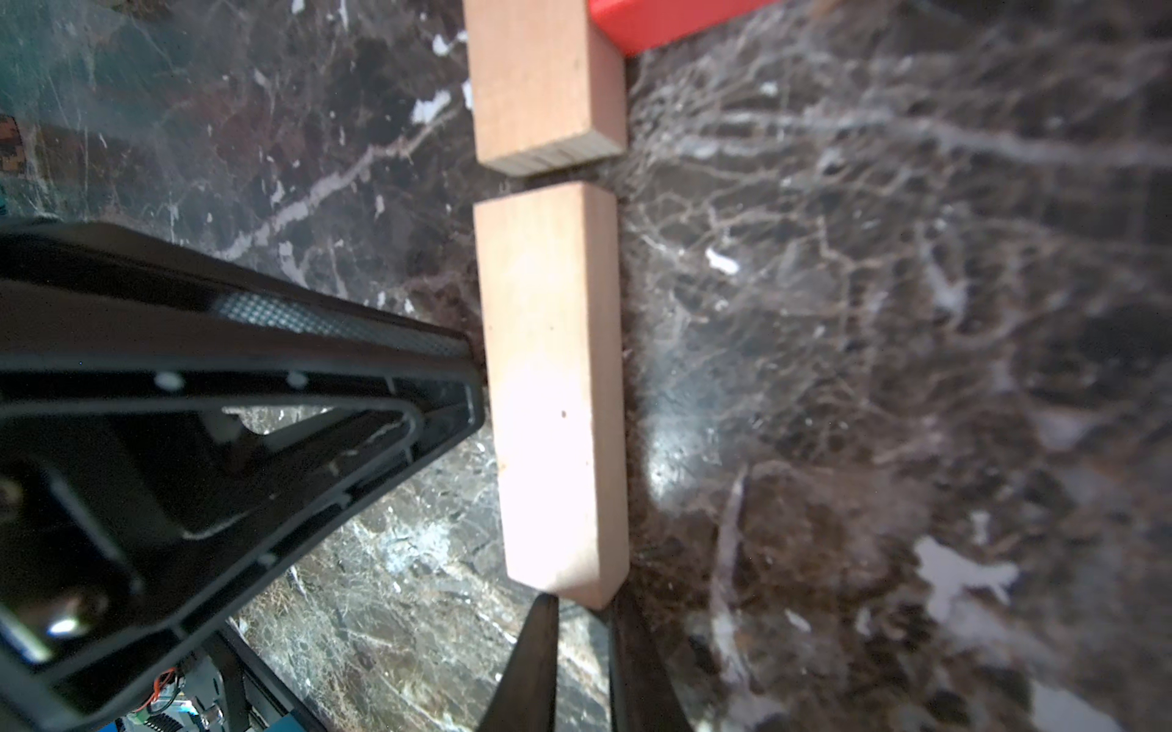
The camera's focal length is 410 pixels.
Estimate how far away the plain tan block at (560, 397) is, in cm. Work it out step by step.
True size ≈ 7.4 cm
Edges: (543, 188), (577, 602)
Apparent size = √((577 − 543)² + (602 − 188)²) = 415 px
Depth = focal length × true size ÷ apparent size = 410 × 7.4 ÷ 415 = 7.3 cm
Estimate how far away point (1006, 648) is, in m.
0.062
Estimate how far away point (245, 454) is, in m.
0.101
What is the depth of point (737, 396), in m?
0.075
